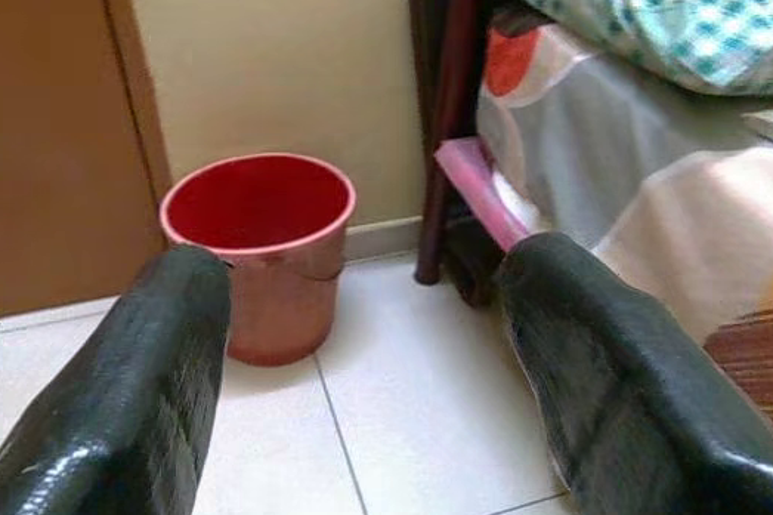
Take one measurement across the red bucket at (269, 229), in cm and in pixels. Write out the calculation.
Actual span ≈ 34.3 cm
Opposite edges: (232, 159), (326, 335)
Span in the image = sqrt((326 - 232)^2 + (335 - 159)^2) = 200 px
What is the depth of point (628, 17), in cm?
58.7
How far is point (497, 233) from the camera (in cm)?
81.8
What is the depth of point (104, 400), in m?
0.060
